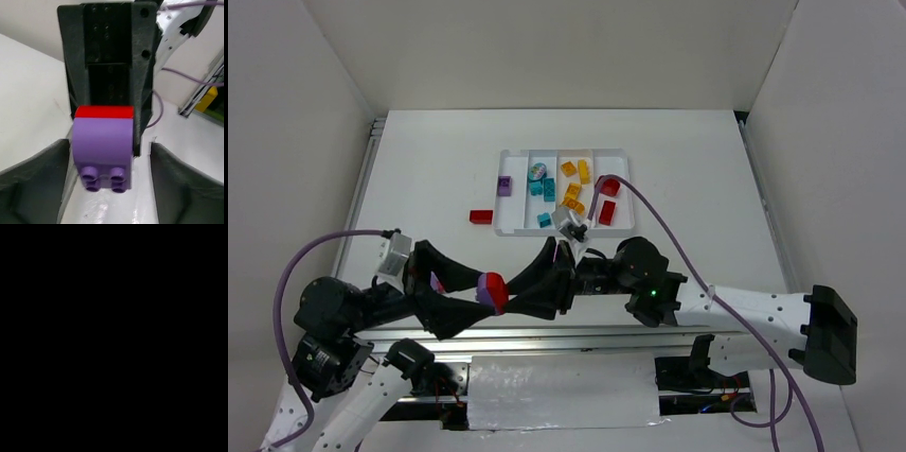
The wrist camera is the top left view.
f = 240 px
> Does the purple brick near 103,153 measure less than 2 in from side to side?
Yes
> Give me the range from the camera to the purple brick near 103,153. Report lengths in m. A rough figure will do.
The purple brick near 103,153 sits about 0.12 m away.
